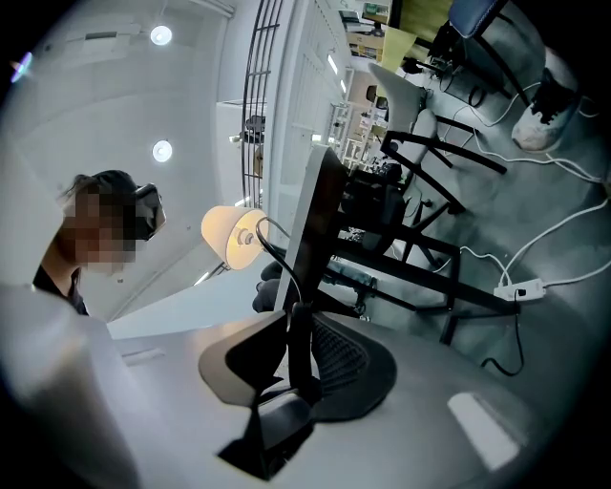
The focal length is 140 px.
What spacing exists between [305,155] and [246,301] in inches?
148.52

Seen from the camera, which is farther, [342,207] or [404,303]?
[342,207]

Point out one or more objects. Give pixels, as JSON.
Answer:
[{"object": "black block", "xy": [282, 419]}, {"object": "black cord", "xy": [272, 253]}]

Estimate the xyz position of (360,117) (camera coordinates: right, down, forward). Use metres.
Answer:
(1.104, -2.392, 2.164)

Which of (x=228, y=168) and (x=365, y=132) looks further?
(x=228, y=168)

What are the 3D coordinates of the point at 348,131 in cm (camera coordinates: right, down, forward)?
(87.4, -211.0, 228.6)

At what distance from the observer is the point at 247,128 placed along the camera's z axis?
9.447ft

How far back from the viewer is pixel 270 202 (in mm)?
3689

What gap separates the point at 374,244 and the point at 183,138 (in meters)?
4.65

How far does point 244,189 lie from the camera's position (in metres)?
3.93

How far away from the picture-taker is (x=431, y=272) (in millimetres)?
272

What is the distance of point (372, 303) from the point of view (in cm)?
142.7

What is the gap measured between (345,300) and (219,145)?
5.05 m

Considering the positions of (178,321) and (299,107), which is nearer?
(178,321)

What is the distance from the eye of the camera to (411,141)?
45.3 centimetres

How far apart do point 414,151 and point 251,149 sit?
3781 millimetres

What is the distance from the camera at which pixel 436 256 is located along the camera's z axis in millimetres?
668

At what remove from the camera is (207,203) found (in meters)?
4.23
